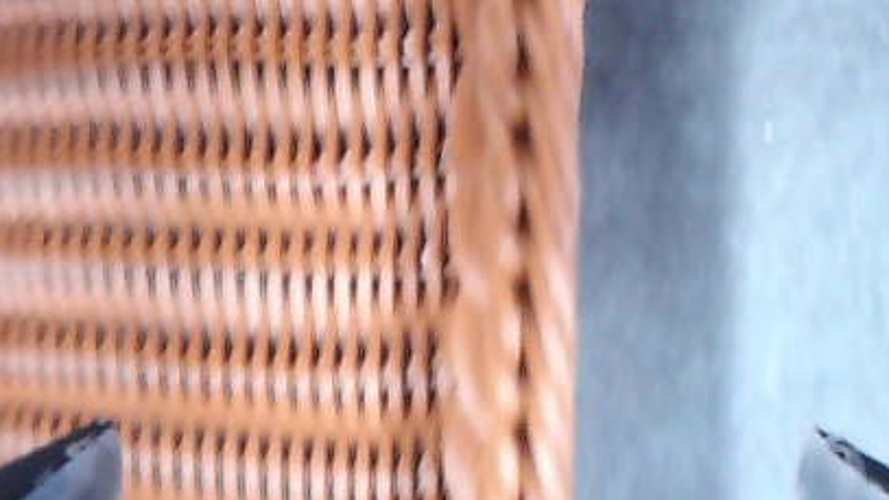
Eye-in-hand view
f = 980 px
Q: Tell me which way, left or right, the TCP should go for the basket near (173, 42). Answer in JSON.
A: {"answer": "left"}
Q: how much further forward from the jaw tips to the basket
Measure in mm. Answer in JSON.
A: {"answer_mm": 92}
